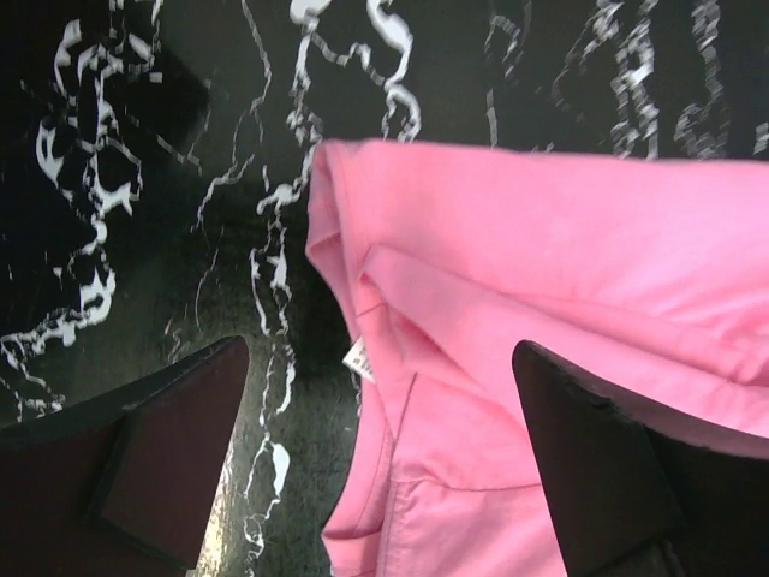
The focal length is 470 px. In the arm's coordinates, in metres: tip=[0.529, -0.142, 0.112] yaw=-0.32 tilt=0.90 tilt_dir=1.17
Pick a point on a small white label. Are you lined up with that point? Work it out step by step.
Small white label: at (356, 360)
Where the gripper would land if lowered straight down: (364, 337)
Offset right in the picture ≈ -0.003 m
Offset up in the picture ≈ -0.013 m
Picture right, in the arm's axes = (cos(yaw), sin(yaw)) = (cos(-0.32), sin(-0.32)) = (0.949, -0.315)
Picture up, in the arm's axes = (-sin(yaw), cos(yaw)) = (0.315, 0.949)
Move = offset right × picture right + offset up × picture up = -0.003 × (0.949, -0.315) + (-0.013) × (0.315, 0.949) = (-0.007, -0.011) m
Goal = tip + move = (0.529, -0.142) + (-0.007, -0.011) = (0.522, -0.153) m
Distance to move = √((-0.007)² + (-0.011)²) = 0.013 m
Lined up (within 0.02 m)? 0.013 < 0.02, so yes
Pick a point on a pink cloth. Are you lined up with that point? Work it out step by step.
Pink cloth: at (458, 253)
Where the gripper would land if lowered straight down: (364, 337)
Offset right in the picture ≈ 0.048 m
Offset up in the picture ≈ 0.042 m
Picture right, in the arm's axes = (cos(yaw), sin(yaw)) = (cos(-0.32), sin(-0.32)) = (0.949, -0.315)
Picture up, in the arm's axes = (-sin(yaw), cos(yaw)) = (0.315, 0.949)
Move = offset right × picture right + offset up × picture up = 0.048 × (0.949, -0.315) + 0.042 × (0.315, 0.949) = (0.059, 0.025) m
Goal = tip + move = (0.529, -0.142) + (0.059, 0.025) = (0.588, -0.117) m
Distance to move = √(0.059² + 0.025²) = 0.064 m
Lined up (within 0.02 m)? 0.064 ≥ 0.02, so no
